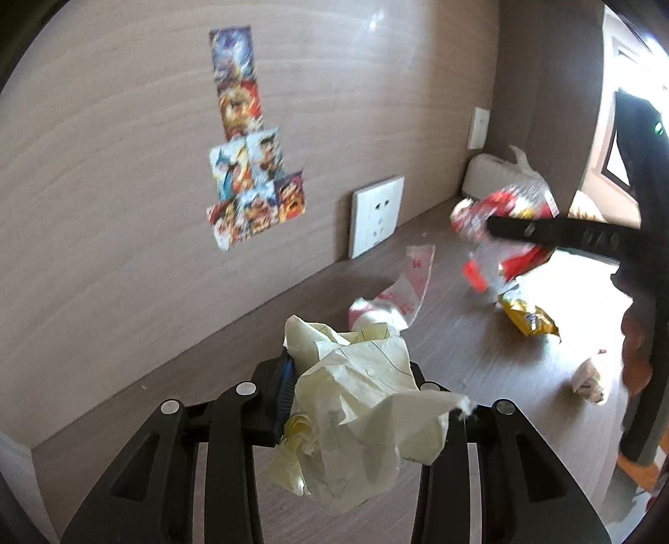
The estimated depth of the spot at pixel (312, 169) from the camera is 203 mm.
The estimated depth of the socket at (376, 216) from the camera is 289 mm.
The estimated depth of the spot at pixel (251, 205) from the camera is 184 mm.
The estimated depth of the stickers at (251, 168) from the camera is 165 mm.
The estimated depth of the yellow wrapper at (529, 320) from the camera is 201 mm.
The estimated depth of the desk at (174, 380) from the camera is 187 mm.
